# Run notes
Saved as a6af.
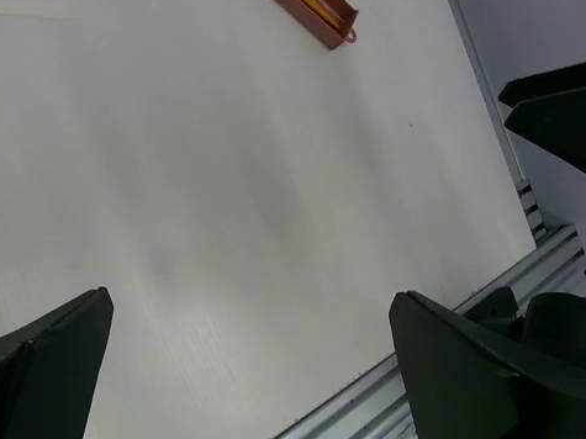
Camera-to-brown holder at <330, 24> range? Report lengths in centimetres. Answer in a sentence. The camera depth at the brown holder at <330, 24> is 53.7 cm.
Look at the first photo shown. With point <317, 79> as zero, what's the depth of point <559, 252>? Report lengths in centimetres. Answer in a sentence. Along the optical axis, point <559, 252> is offset behind point <317, 79> by 20.6 cm.
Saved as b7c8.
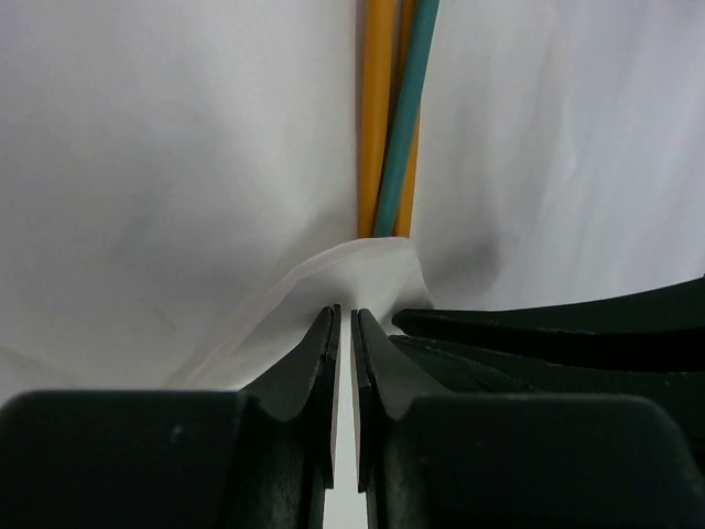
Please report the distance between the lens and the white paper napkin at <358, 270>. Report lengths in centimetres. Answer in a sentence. The white paper napkin at <358, 270> lies at roughly 15.2 cm from the camera.
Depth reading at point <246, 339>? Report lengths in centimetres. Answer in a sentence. The camera sees point <246, 339> at a depth of 14.1 cm.
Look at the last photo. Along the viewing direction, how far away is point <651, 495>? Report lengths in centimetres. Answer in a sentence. Relative to the camera, point <651, 495> sits at a depth of 3.0 cm.
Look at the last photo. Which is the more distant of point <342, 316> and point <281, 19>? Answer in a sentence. Of point <342, 316> and point <281, 19>, the one farther from the camera is point <342, 316>.
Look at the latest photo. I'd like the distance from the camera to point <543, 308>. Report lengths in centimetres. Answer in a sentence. Point <543, 308> sits 15.8 cm from the camera.
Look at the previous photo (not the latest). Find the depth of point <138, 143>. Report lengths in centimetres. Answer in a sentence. Along the camera's viewing axis, point <138, 143> is 38.9 cm out.
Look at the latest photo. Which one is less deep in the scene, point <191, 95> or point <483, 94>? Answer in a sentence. Comparing point <191, 95> with point <483, 94>, the nearer to the camera is point <191, 95>.
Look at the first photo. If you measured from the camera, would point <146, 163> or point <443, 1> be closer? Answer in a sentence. Of the two, point <146, 163> and point <443, 1>, the one nearest the camera is point <146, 163>.
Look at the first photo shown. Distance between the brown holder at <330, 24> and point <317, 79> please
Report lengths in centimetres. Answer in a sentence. Point <317, 79> lies at a distance from the brown holder at <330, 24> of about 7.0 cm.
